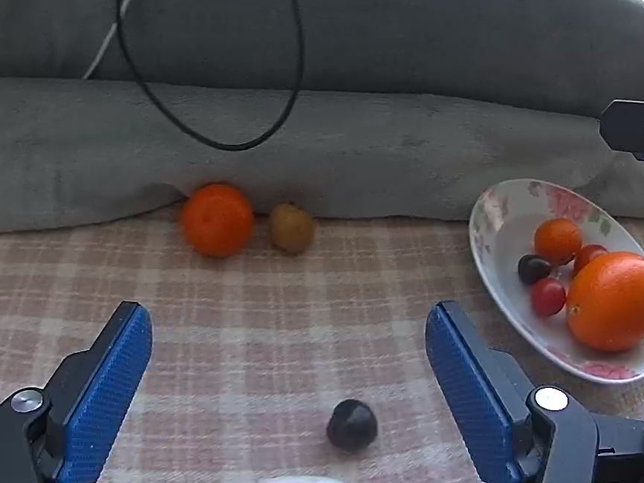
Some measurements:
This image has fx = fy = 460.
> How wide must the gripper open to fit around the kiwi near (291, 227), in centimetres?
About 2.8 cm, judging by the image.
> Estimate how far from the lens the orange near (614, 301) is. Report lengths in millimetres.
Somewhere near 214 mm.
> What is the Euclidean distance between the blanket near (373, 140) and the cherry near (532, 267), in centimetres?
Just about 13.9 cm.
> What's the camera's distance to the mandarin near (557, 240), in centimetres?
I'd say 28.1 cm.
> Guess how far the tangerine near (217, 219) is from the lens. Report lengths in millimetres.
Approximately 252 mm.
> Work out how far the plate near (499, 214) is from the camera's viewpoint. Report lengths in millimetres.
Around 303 mm.
